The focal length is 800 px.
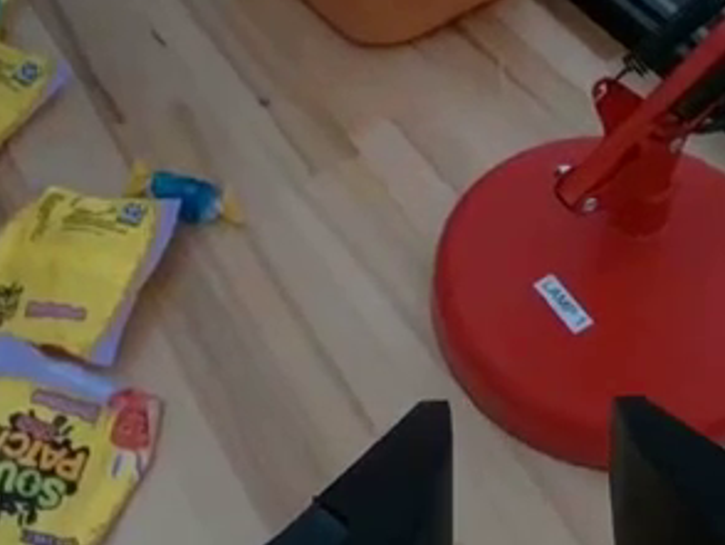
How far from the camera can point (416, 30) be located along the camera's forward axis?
1.371 ft

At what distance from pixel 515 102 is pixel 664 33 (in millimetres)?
140

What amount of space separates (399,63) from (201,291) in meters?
0.16

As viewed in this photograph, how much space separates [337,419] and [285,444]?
21 mm

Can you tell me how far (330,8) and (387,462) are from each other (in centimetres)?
37.0

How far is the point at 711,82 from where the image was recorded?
9.92 inches

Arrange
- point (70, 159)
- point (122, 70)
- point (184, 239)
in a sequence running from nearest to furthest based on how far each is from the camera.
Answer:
point (184, 239)
point (70, 159)
point (122, 70)

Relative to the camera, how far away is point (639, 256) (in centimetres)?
30.7

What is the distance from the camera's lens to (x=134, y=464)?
297 mm

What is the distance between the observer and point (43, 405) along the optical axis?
0.30 meters

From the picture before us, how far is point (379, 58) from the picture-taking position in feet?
1.38

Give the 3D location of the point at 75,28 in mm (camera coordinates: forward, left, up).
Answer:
(447, 152, 130)

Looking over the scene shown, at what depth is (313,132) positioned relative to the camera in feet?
1.29

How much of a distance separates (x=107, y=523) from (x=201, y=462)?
0.04 metres

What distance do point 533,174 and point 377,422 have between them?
122 millimetres

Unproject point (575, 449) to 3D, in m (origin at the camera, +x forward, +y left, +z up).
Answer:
(0.282, -0.077, -0.064)

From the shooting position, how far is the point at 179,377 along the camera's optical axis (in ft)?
1.05

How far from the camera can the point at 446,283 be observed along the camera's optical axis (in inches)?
12.30

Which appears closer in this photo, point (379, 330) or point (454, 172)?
point (379, 330)

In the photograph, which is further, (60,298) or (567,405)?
(60,298)

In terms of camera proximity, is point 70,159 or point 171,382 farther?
point 70,159

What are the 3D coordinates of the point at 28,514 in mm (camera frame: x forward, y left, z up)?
(282, 113, -82)

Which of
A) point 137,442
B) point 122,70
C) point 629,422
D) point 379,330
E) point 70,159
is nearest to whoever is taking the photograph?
point 629,422
